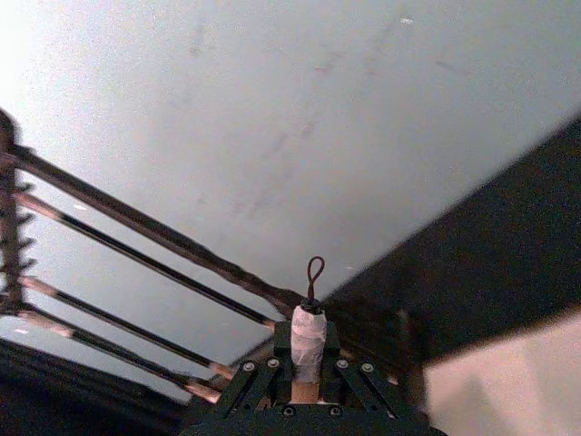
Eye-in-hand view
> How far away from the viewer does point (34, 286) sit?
about 0.301 m
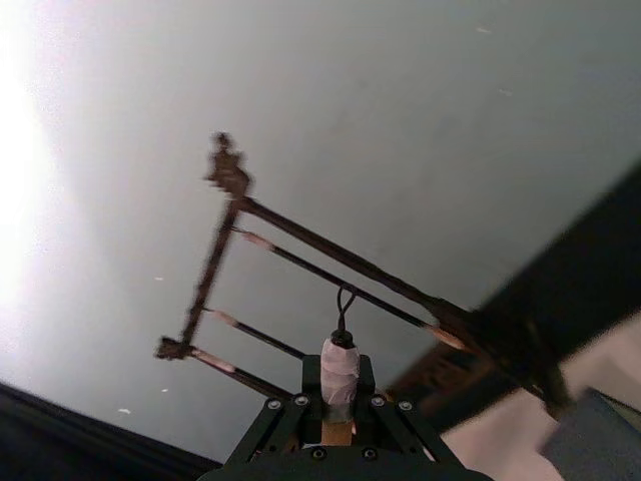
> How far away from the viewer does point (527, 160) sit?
about 0.423 m
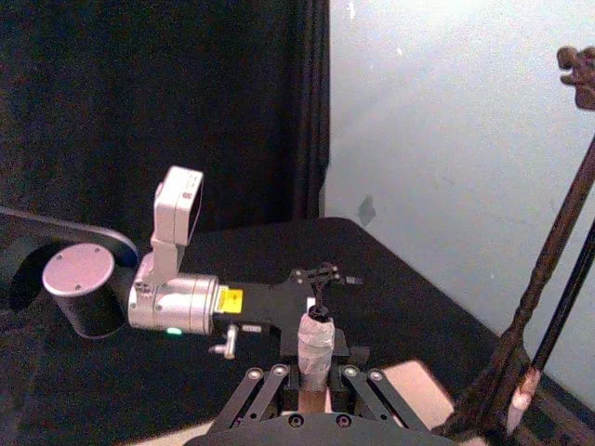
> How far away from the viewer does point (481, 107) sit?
about 0.506 m
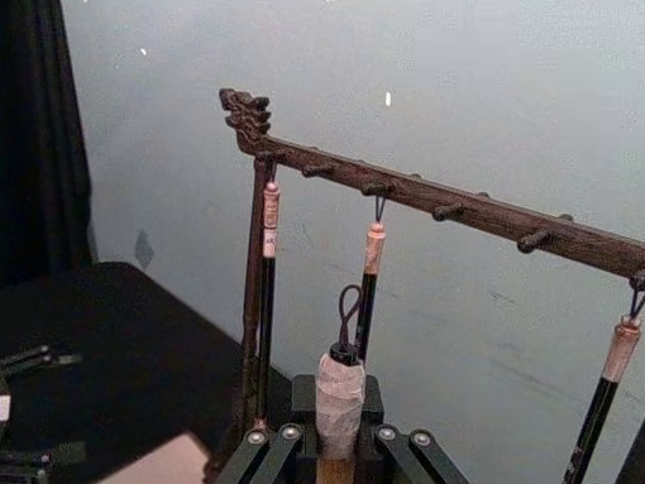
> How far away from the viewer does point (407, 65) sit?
about 0.412 m
